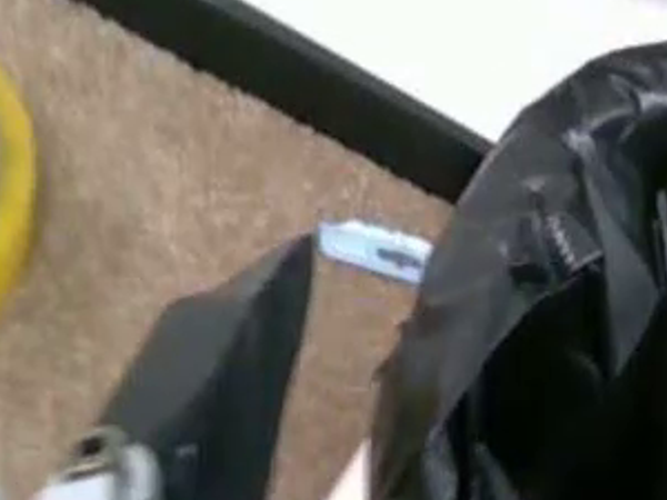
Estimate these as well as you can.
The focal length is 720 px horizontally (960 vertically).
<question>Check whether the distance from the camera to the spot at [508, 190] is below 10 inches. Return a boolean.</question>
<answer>True</answer>
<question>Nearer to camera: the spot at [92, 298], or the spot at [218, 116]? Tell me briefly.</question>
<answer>The spot at [92, 298] sits closer.</answer>
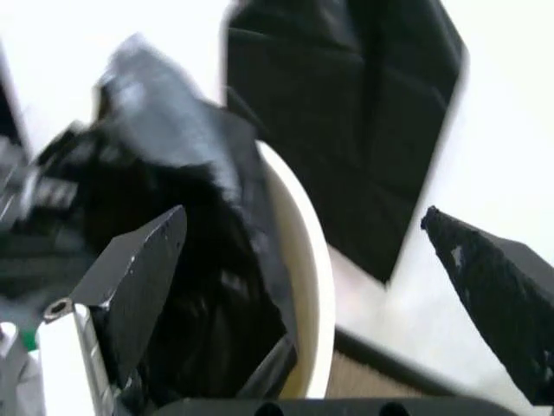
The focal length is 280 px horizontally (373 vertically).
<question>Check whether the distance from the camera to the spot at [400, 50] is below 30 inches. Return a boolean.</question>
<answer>True</answer>
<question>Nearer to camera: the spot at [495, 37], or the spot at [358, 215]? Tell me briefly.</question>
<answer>The spot at [495, 37] sits closer.</answer>
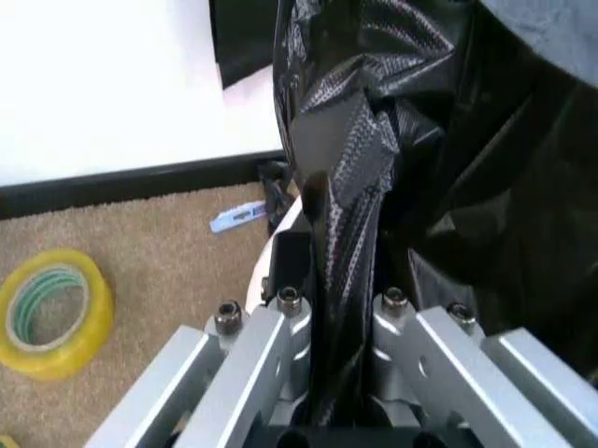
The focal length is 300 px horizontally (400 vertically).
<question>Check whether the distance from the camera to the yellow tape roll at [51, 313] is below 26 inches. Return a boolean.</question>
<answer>True</answer>
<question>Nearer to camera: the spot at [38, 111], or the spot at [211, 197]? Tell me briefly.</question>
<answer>The spot at [38, 111] sits closer.</answer>
